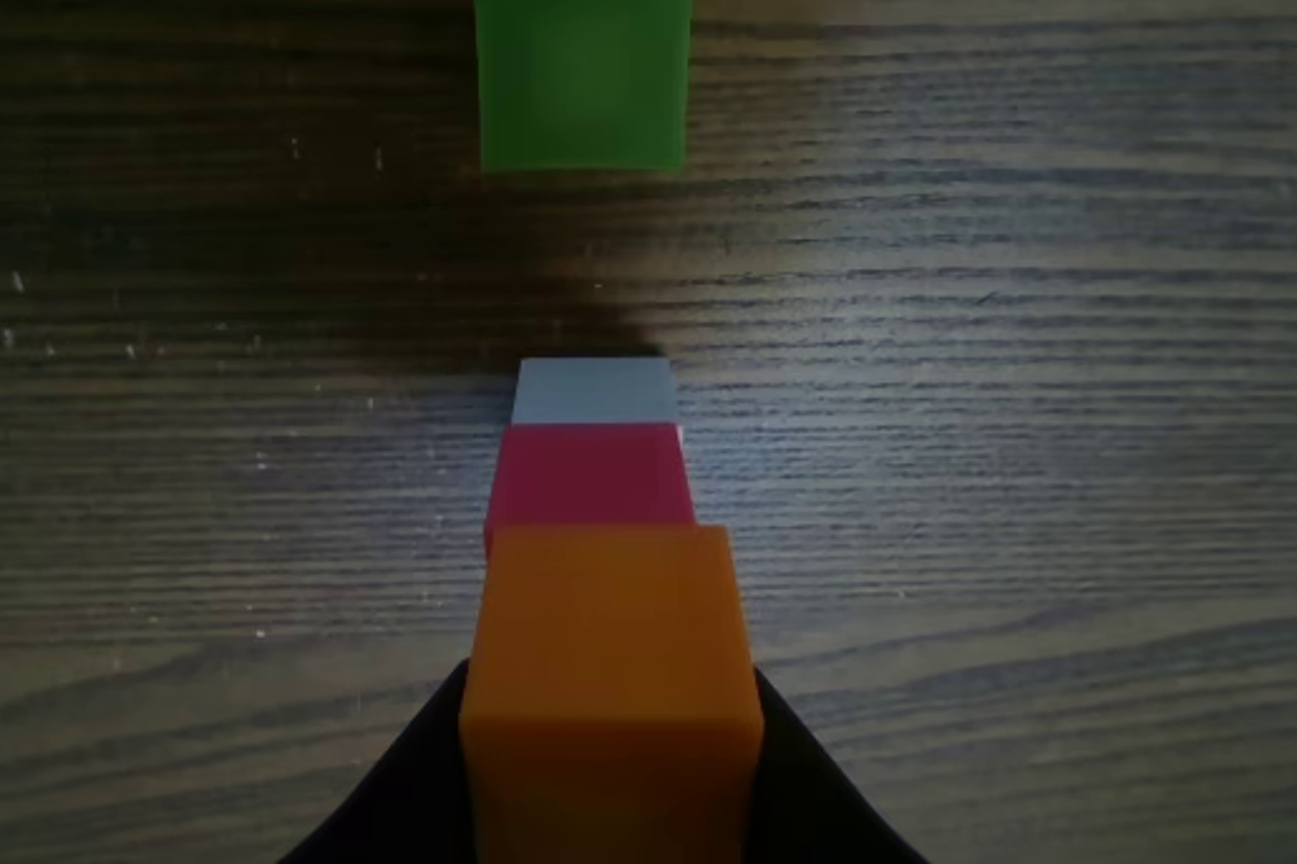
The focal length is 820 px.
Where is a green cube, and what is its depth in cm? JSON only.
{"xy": [583, 59], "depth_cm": 9.6}
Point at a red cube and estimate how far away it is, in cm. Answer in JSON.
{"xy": [593, 482], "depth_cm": 10.6}
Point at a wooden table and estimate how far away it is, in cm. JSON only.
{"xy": [1119, 336], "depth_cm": 14.3}
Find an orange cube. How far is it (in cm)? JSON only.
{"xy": [613, 688], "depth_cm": 7.3}
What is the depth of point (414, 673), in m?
0.174
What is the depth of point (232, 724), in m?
0.180
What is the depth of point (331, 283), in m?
0.136
